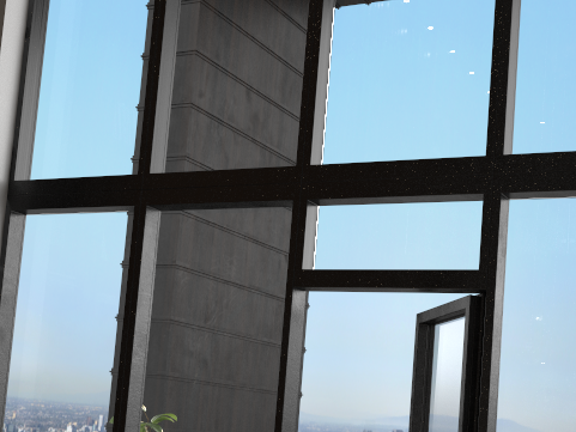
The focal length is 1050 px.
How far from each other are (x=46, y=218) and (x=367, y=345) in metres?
18.0

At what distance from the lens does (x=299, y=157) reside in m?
4.68

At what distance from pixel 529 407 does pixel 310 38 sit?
1.89 m

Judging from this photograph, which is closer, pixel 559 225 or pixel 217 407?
pixel 559 225

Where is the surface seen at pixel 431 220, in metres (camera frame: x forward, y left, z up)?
(4.44, -0.60, -0.02)

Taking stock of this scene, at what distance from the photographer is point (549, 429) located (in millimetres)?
4037

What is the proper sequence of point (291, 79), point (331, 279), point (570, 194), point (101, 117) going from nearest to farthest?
1. point (570, 194)
2. point (331, 279)
3. point (291, 79)
4. point (101, 117)

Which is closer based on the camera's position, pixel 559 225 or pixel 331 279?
pixel 559 225

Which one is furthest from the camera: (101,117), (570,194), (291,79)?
(101,117)

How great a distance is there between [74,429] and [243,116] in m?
1.73

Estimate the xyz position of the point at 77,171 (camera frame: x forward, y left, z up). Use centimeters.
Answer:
(539, 108, 22)

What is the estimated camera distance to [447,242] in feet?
14.4

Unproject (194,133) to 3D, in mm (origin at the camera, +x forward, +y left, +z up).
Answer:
(5098, 452, 394)

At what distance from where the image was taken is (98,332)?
511 centimetres

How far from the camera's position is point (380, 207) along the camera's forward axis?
456cm

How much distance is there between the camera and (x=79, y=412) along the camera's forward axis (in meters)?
5.06

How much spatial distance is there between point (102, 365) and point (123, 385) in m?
0.26

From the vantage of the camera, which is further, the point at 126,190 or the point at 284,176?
the point at 126,190

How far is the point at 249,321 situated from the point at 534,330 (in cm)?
129

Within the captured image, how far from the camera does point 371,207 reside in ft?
15.0

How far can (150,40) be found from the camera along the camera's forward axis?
5.34 meters

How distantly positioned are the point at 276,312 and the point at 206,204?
0.62 meters

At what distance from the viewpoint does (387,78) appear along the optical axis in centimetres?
468
